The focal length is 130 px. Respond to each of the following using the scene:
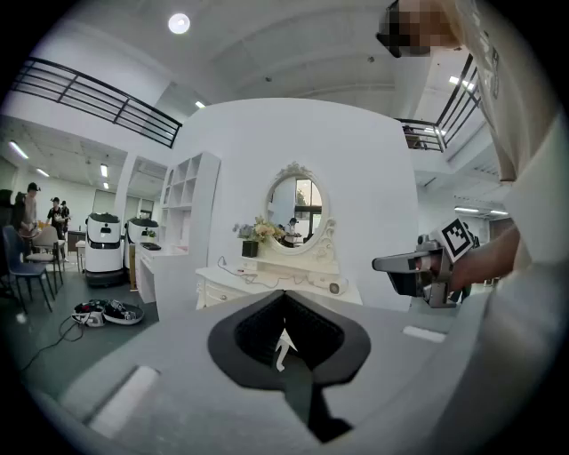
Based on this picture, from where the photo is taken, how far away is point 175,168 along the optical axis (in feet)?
5.365

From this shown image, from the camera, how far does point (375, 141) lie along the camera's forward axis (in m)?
0.848

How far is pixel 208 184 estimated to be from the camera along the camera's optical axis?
1462mm

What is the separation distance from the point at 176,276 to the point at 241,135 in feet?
6.002

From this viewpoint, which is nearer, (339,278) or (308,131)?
(339,278)

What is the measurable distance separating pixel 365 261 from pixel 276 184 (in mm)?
932

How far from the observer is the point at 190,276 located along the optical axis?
1270mm

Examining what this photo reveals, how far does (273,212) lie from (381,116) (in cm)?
133.5

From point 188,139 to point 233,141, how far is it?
1823 mm

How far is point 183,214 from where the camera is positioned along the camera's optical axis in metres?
1.785

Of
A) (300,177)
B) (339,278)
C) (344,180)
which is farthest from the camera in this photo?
(300,177)

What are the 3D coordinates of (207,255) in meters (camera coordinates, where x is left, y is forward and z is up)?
(0.940, 1.479, -0.362)

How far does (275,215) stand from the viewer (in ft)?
3.811

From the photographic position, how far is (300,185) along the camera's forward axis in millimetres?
1098

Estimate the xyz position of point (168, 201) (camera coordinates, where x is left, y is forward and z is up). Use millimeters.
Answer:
(1703, 1582, 360)

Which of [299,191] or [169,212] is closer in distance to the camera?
[299,191]

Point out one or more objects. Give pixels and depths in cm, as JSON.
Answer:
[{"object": "hair dryer", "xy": [336, 286], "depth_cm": 63.4}]

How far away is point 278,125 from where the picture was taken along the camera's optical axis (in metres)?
1.258
